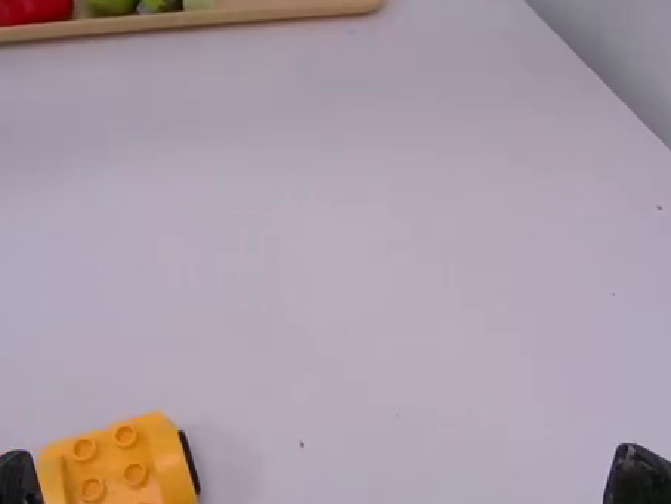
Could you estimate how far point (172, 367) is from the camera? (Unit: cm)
About 26.8 cm

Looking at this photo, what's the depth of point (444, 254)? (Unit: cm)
About 33.7 cm

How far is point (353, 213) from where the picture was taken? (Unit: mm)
About 345 mm

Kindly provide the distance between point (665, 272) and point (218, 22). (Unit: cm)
About 35.2 cm

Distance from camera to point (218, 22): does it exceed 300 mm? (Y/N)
Y

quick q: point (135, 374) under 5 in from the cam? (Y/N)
N

